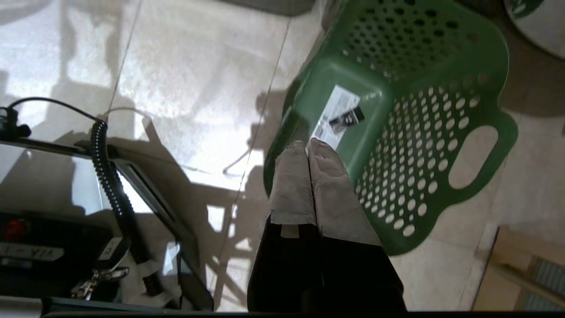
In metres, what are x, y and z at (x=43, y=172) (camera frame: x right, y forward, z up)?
(-0.349, 0.414, -0.020)

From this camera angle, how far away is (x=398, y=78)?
0.661 metres

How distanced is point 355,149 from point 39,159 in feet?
2.096

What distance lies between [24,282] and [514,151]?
1.106 m

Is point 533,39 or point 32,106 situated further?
point 32,106

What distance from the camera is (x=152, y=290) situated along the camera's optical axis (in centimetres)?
43.8

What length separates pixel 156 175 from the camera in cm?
67.8

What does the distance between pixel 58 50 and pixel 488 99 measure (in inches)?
34.01

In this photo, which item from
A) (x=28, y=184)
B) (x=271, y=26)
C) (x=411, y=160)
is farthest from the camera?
(x=271, y=26)

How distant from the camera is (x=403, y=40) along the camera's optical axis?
0.533 meters

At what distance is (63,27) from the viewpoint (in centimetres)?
64.0

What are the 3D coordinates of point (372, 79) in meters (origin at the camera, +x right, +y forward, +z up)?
(0.224, 0.709, 0.199)

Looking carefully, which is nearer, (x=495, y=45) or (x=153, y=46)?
(x=495, y=45)

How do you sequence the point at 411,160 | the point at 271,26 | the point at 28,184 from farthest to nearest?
the point at 271,26, the point at 411,160, the point at 28,184

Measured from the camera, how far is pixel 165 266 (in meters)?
0.459

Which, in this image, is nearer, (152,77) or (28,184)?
(28,184)

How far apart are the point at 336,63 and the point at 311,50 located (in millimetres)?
71

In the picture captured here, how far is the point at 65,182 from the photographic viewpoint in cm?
41.8

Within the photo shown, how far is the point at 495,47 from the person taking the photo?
0.434 meters

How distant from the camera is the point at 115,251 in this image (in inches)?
15.60

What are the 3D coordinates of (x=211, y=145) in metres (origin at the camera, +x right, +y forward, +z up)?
(-0.172, 0.689, 0.033)

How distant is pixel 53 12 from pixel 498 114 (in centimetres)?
89.8

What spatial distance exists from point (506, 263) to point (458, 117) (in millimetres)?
523
